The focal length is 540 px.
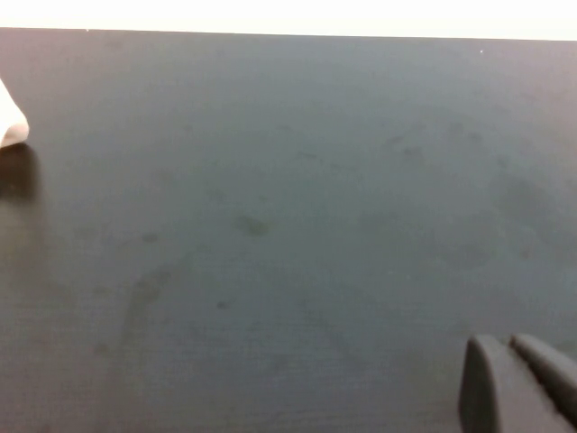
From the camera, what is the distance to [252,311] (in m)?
0.266

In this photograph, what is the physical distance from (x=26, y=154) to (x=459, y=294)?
0.268 metres

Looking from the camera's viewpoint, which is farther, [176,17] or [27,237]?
[176,17]

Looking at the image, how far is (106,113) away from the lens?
0.380m

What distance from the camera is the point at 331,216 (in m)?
0.321

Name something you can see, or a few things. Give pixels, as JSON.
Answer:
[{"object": "pencil case", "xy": [10, 123]}]

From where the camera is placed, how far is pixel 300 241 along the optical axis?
304 millimetres

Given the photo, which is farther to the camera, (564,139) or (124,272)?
(564,139)

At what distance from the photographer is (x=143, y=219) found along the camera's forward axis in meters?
0.307

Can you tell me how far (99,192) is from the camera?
321mm

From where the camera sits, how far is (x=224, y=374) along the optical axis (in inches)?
9.45

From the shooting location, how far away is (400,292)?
0.922ft

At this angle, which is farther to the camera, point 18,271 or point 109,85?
point 109,85

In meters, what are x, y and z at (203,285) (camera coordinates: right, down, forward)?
(-0.039, 0.032, 0.276)

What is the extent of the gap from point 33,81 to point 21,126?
0.068 meters

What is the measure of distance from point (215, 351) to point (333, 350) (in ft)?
0.178

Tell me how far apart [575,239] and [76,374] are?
0.924 feet

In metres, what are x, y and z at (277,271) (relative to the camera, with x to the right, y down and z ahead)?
(-0.002, 0.026, 0.286)
